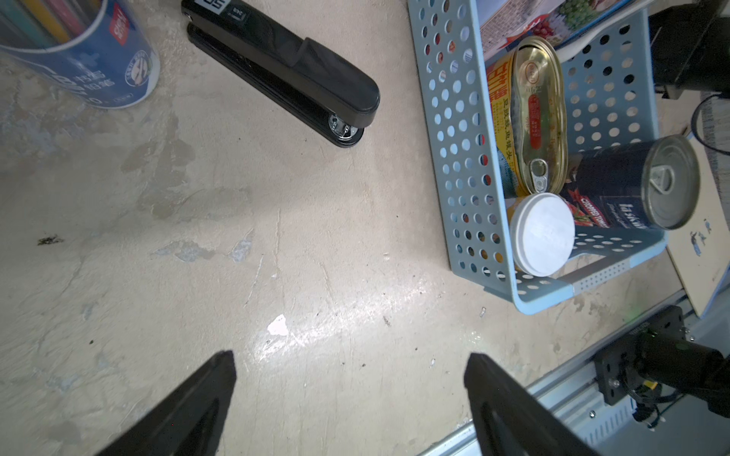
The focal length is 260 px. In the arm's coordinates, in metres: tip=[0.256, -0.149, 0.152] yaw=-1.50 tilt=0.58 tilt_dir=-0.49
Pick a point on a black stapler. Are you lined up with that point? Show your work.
Black stapler: at (315, 84)
Spot straight below the gripper: (302, 285)
Offset right in the image ≈ 0.002 m
Offset up in the image ≈ 0.139 m
Image right, in the arm's axes = (cos(yaw), sin(yaw)) = (cos(-1.50), sin(-1.50)) = (0.071, -0.997)
Image up, in the arm's axes = (-sin(yaw), cos(yaw)) = (0.997, 0.071)
Move = offset right * image right + offset up * image up = 0.002 * (0.071, -0.997) + 0.139 * (0.997, 0.071) = (0.139, 0.008) m
Goal = tip + move = (0.256, -0.149) + (0.139, 0.008) = (0.395, -0.141) m
Distance to move = sqrt(0.139^2 + 0.008^2) = 0.139 m
Lined up (within 0.02 m)? 0.139 >= 0.02, so no
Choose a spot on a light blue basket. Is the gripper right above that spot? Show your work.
Light blue basket: at (609, 81)
Spot straight below the gripper: (302, 285)
Offset right in the image ≈ 0.313 m
Offset up in the image ≈ 0.191 m
Image right, in the arm's axes = (cos(yaw), sin(yaw)) = (cos(-1.50), sin(-1.50)) = (0.071, -0.997)
Image up, in the arm's axes = (-sin(yaw), cos(yaw)) = (0.997, 0.071)
Move = offset right * image right + offset up * image up = 0.313 * (0.071, -0.997) + 0.191 * (0.997, 0.071) = (0.213, -0.298) m
Goal = tip + move = (0.256, -0.149) + (0.213, -0.298) = (0.469, -0.447) m
Distance to move = sqrt(0.213^2 + (-0.298)^2) = 0.366 m
Lined up (within 0.02 m)? 0.366 >= 0.02, so no
